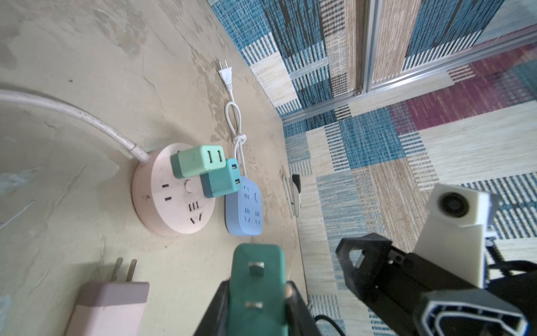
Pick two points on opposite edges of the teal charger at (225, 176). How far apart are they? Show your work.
Physical size ≈ 5.1 cm
Endpoints: (202, 183), (240, 173)
Size in pixels = √((240 − 202)² + (183 − 173)²) = 39 px
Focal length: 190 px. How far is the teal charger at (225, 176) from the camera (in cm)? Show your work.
Depth = focal length × physical size / size in pixels = 190 × 5.1 / 39 = 24.8 cm
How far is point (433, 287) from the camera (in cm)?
16.3
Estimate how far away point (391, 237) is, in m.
0.652
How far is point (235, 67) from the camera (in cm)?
51.1
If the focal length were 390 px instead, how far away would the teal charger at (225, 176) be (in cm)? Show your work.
Depth = focal length × physical size / size in pixels = 390 × 5.1 / 39 = 51.0 cm
